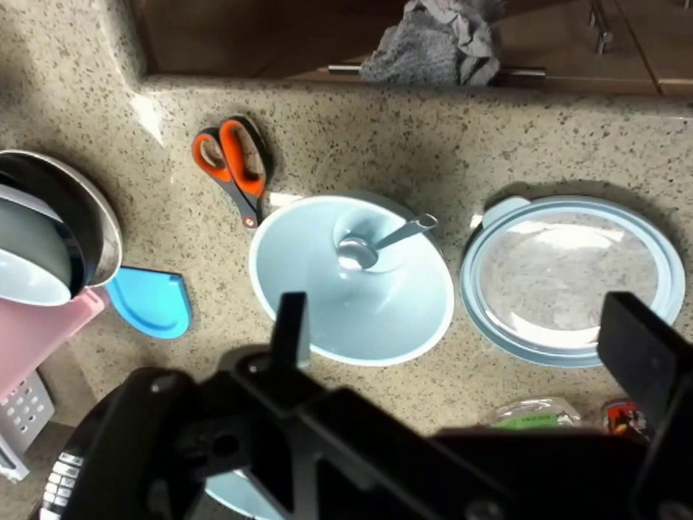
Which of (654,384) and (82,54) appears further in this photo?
(82,54)

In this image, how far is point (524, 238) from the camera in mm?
476

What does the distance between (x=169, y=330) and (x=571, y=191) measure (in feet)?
1.62

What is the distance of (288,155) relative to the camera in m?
0.50

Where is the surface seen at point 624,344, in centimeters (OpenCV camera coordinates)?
(7.6, 2.3, 14.5)

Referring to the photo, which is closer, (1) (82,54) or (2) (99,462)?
(2) (99,462)

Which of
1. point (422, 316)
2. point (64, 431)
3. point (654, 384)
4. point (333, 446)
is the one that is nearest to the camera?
point (333, 446)

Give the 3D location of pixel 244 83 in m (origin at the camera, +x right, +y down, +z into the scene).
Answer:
(-0.090, -0.156, 0.479)

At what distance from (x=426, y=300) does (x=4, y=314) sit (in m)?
0.47

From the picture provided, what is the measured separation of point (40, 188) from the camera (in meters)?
0.52

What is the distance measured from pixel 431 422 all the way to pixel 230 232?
336 millimetres

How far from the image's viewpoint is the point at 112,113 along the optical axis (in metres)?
0.53

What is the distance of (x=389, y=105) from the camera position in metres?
0.44

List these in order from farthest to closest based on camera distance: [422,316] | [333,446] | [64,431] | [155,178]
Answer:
[64,431]
[155,178]
[422,316]
[333,446]

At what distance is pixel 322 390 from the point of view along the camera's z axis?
105mm

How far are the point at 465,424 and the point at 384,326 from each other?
0.21 metres

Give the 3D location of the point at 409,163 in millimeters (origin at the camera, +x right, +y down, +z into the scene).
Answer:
(55, -84, 468)

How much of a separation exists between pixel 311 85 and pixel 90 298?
415 millimetres

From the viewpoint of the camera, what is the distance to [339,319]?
21.38 inches

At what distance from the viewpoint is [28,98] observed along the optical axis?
1.798ft

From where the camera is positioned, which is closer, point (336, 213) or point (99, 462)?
point (99, 462)

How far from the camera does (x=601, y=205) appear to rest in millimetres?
427

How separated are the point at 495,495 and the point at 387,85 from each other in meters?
0.42
